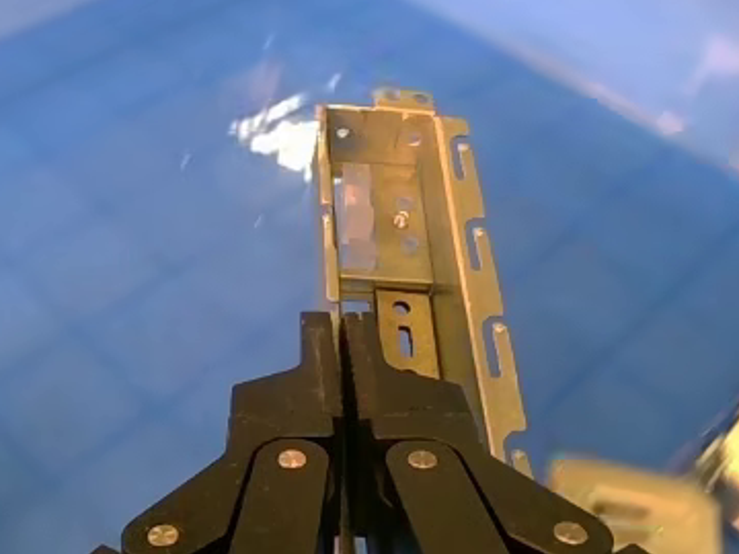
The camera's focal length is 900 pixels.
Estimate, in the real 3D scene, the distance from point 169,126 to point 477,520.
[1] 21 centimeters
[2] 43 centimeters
1
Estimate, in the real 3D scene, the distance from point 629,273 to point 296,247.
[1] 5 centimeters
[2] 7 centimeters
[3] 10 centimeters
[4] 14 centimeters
3
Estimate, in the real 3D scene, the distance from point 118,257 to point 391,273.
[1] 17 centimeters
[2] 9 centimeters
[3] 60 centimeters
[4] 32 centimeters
2
